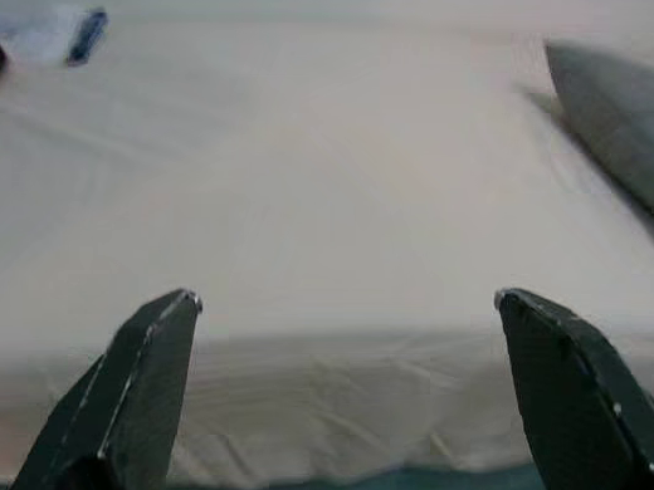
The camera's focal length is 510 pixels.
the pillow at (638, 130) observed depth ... 643 millimetres
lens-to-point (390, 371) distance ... 463 millimetres
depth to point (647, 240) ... 601 millimetres
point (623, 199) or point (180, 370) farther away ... Point (623, 199)
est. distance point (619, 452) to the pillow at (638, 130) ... 691 millimetres
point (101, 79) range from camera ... 812 millimetres
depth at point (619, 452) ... 69 millimetres
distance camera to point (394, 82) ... 847 millimetres
